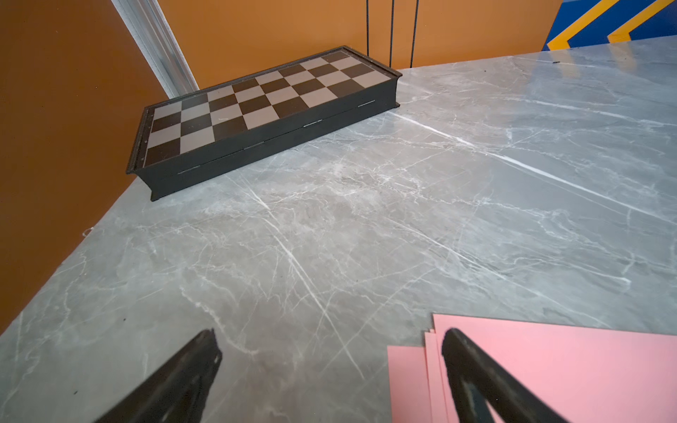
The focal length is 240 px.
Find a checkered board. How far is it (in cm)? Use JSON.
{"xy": [198, 121], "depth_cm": 27.9}
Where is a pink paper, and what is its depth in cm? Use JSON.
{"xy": [410, 397], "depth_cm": 12.2}
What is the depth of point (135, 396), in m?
0.062
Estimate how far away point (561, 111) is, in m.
0.260
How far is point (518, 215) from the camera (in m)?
0.183
